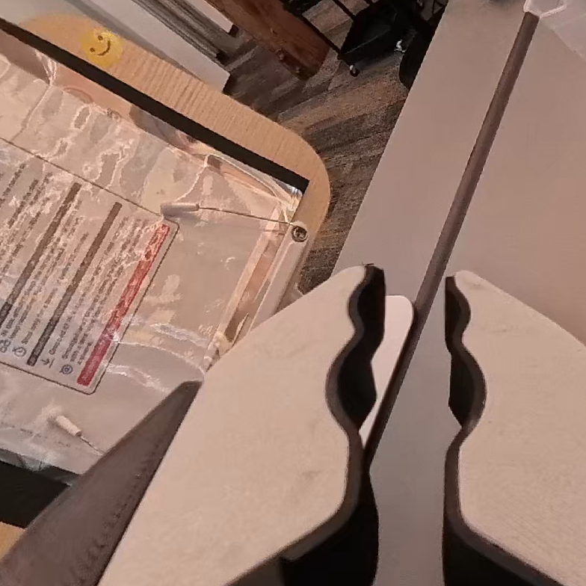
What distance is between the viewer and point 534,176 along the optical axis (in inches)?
18.55

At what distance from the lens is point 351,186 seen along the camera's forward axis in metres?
2.325

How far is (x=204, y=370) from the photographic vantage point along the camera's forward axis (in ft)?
1.410

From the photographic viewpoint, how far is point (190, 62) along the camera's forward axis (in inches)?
168.90

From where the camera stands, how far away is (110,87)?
1.477 feet

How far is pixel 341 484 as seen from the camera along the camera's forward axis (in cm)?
7.6

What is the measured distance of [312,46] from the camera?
319.4 cm

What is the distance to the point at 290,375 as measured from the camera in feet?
0.319
